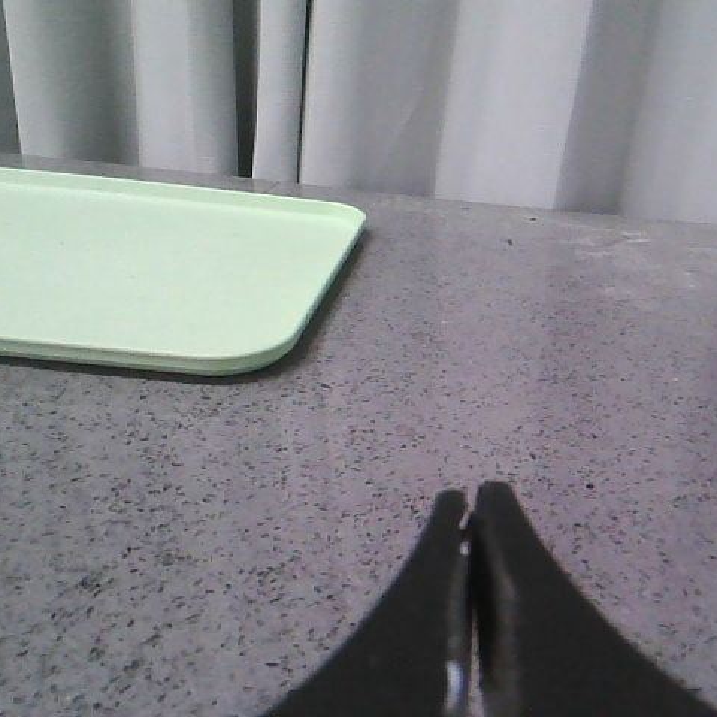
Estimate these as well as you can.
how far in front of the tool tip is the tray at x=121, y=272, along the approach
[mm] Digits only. 300
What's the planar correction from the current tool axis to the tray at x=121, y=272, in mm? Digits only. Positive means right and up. [-198, -38]
